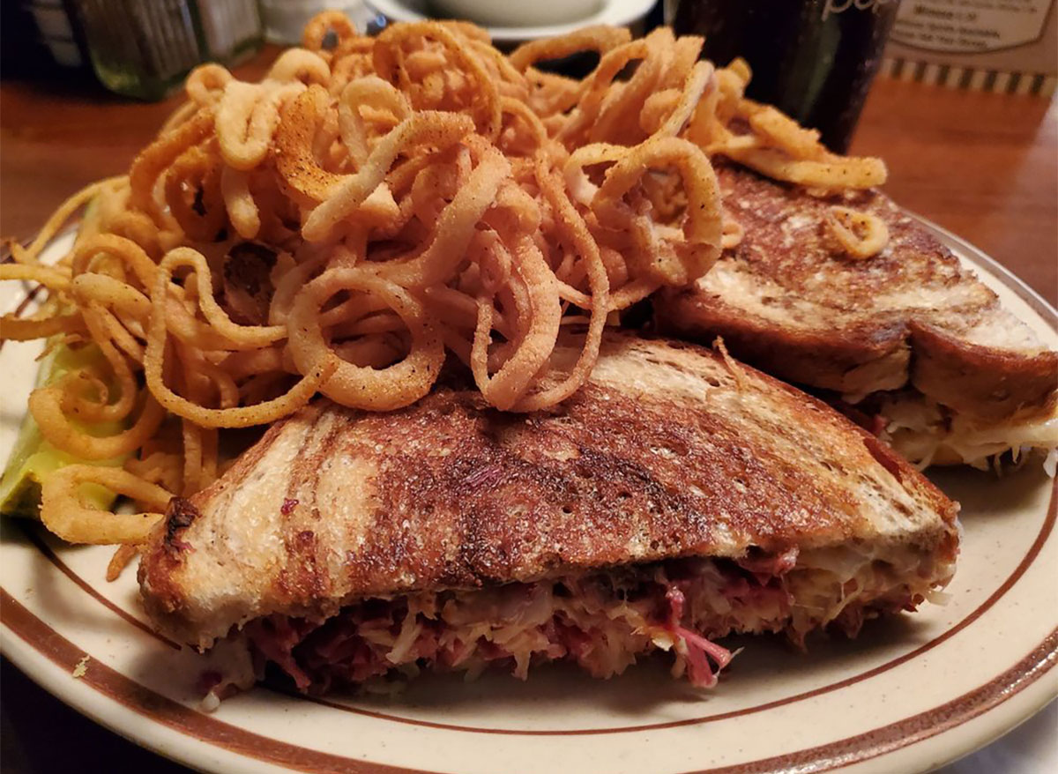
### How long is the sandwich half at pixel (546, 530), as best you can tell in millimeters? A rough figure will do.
145 millimeters.

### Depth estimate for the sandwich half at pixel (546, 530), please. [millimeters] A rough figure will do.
201 millimeters.

